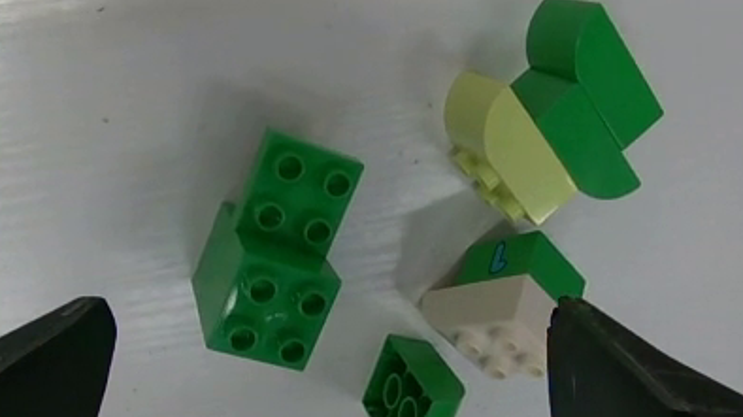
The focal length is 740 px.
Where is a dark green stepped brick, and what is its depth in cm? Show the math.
Pixel: (274, 250)
Edges: (240, 355), (315, 145)
Size in the image = sqrt((315 - 240)^2 + (355 - 145)^2) = 223 px
Real size: about 6.6 cm
Distance = focal length * real size / size in the image = 740 * 6.6 / 223 = 21.9 cm
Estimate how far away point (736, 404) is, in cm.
9.0
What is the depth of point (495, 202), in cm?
26.3
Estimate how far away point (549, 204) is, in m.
0.248
